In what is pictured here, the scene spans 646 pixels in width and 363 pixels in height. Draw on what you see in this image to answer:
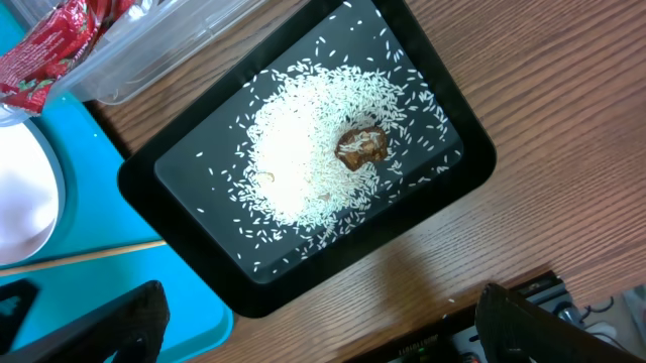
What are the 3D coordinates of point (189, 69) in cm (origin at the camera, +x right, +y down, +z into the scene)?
(-11.3, -9.6, 28.2)

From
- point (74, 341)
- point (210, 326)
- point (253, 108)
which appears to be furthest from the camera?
point (210, 326)

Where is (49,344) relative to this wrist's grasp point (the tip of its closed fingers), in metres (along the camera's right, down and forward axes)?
(-0.049, -0.005, -0.036)

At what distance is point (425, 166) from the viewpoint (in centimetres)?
29.4

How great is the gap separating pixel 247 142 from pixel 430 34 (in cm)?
17.8

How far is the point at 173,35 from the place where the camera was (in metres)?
0.251

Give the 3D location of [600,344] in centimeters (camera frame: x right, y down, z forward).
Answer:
(5.2, 3.1, 6.1)

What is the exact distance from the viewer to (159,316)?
0.092 m

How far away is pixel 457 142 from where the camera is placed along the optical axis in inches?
11.23

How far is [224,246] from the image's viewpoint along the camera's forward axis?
332mm

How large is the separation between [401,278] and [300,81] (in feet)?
0.712

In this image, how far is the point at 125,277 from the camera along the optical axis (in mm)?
352

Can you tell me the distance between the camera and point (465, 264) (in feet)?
1.064

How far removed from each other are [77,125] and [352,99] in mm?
255

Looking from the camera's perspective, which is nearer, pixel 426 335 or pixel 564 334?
pixel 564 334

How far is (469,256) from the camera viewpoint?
321mm

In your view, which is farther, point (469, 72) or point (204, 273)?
point (204, 273)

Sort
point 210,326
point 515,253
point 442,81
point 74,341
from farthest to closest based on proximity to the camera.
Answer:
point 210,326 > point 515,253 > point 442,81 > point 74,341

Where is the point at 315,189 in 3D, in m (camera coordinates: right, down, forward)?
(-0.005, 0.008, 0.305)

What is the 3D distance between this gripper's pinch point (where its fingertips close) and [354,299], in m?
0.269

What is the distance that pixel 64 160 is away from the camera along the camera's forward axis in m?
0.314

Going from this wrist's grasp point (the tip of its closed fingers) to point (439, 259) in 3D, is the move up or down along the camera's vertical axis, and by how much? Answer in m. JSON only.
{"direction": "down", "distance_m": 0.044}

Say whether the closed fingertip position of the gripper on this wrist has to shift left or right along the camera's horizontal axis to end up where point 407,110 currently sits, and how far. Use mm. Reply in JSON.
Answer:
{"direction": "right", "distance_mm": 74}

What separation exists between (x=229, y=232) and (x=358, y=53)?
20.6 centimetres

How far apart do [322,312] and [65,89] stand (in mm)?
297

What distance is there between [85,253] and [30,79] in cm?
22.2
